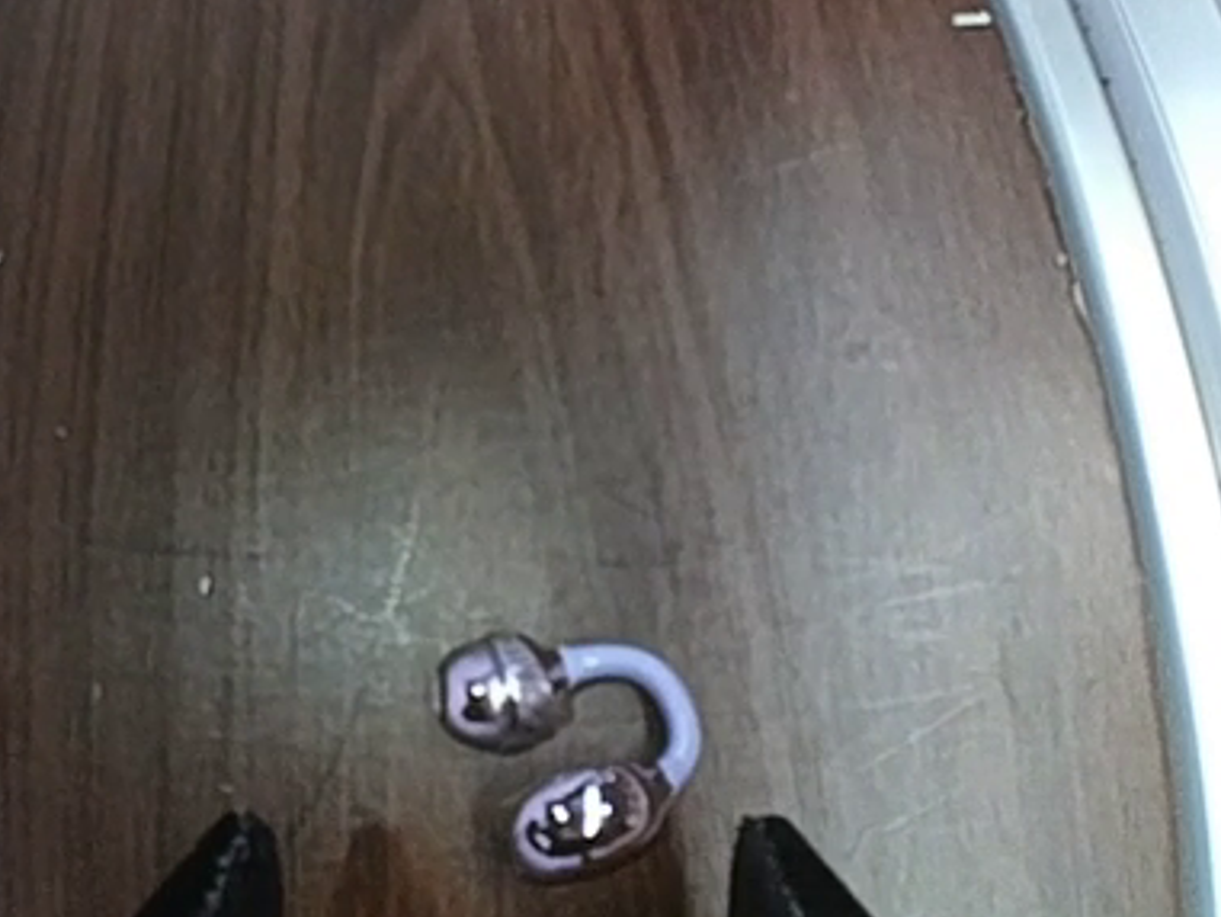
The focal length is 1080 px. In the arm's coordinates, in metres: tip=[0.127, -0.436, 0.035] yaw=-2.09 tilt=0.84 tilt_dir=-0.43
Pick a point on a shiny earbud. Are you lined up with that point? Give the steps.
Shiny earbud: pixel (504, 687)
Where the gripper would land if lowered straight down: (516, 859)
Offset right in the image ≈ -0.001 m
Offset up in the image ≈ 0.019 m
Image right, in the arm's axes = (cos(yaw), sin(yaw)) = (cos(-2.09), sin(-2.09)) = (-0.496, -0.868)
Image up, in the arm's axes = (-sin(yaw), cos(yaw)) = (0.868, -0.496)
Move = offset right * image right + offset up * image up = -0.001 * (-0.496, -0.868) + 0.019 * (0.868, -0.496) = (0.017, -0.009) m
New position = tip + move = (0.127, -0.436) + (0.017, -0.009) = (0.144, -0.445) m
Length of the move = sqrt(0.017^2 + (-0.009)^2) = 0.019 m
Lined up (within 0.02 m)? 0.019 < 0.02, so yes
